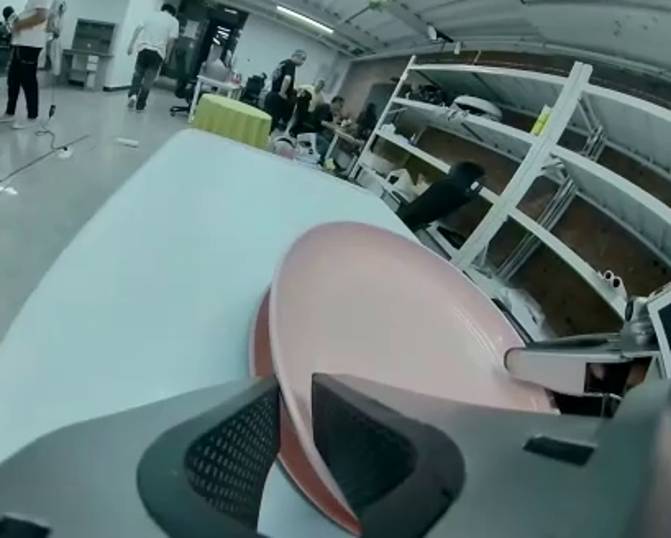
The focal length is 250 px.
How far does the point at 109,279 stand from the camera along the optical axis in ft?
0.53

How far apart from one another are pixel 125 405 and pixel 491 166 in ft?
9.23

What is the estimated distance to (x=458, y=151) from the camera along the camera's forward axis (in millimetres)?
2473

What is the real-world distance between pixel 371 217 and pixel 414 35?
5.03 m

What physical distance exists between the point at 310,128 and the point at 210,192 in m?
4.20

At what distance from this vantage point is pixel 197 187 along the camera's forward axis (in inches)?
13.07

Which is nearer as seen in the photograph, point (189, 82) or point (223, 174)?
point (223, 174)

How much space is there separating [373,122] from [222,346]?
4258 millimetres

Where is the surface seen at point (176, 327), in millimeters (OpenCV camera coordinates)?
(-124, 49, 171)

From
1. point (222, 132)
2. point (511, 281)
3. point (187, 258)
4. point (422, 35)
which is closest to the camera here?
point (187, 258)

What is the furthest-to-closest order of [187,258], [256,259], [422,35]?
[422,35]
[256,259]
[187,258]

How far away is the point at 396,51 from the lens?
3.70 meters

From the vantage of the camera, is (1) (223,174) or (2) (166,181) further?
(1) (223,174)

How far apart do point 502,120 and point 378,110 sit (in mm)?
2017

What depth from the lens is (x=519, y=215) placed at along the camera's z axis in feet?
4.21

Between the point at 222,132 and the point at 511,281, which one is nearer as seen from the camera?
the point at 222,132

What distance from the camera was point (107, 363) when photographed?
12.2 centimetres

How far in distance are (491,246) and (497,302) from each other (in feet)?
3.64

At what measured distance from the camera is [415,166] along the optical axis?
300.8 centimetres

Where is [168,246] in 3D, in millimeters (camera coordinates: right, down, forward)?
(-174, -21, 223)

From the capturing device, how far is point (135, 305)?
16.2cm

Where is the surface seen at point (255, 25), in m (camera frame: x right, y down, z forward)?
(-1.775, -6.019, 4.256)

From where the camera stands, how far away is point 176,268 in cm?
21.1
